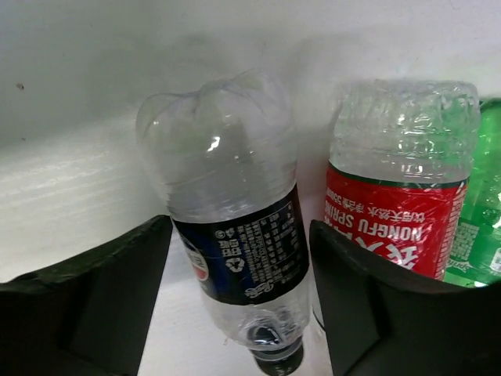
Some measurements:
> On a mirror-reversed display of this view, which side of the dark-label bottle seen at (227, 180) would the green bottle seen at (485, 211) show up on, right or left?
left
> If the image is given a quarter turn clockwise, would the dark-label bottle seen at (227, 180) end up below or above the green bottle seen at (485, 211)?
above
